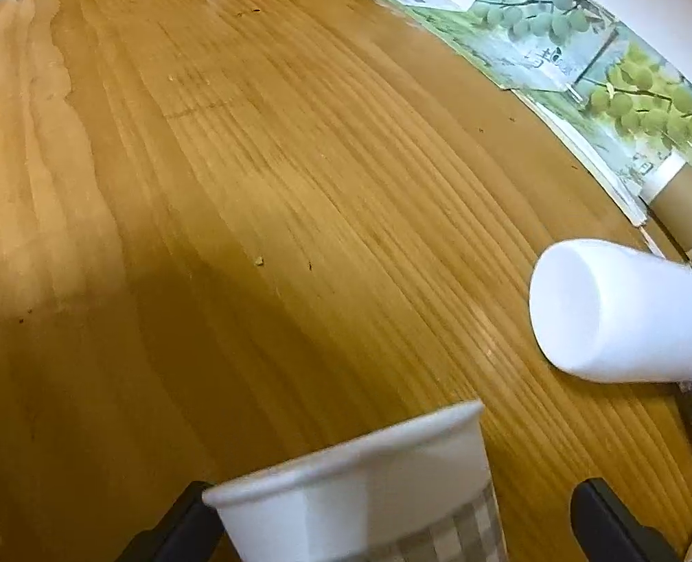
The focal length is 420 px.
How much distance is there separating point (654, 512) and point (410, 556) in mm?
171

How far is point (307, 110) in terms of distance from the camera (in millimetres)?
219

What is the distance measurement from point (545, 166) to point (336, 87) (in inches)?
5.65

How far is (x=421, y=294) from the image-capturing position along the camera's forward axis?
6.73 inches

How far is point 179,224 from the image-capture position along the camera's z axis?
161mm

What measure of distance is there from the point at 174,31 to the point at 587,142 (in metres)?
0.325

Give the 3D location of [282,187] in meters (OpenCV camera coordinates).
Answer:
(-0.028, -0.042, 0.184)

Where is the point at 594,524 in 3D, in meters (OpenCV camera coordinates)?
(0.059, 0.056, 0.075)

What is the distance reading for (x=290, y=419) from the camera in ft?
0.432

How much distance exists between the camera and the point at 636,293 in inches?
5.42

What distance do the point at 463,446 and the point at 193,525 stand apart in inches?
2.60

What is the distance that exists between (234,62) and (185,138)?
8.0 centimetres

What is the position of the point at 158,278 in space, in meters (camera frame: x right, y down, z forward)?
(-0.070, -0.003, 0.147)

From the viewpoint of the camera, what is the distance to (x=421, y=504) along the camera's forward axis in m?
0.064

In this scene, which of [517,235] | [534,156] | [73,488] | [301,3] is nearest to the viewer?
[73,488]

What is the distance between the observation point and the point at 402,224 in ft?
0.620

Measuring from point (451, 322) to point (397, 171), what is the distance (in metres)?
0.085

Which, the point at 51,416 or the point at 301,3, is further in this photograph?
the point at 301,3

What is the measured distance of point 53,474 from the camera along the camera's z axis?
102 millimetres

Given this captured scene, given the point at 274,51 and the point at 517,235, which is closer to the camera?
the point at 517,235

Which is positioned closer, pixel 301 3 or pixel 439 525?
pixel 439 525

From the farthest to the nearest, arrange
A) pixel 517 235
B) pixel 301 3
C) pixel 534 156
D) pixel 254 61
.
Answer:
pixel 301 3, pixel 534 156, pixel 254 61, pixel 517 235

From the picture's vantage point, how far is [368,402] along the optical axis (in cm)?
14.1
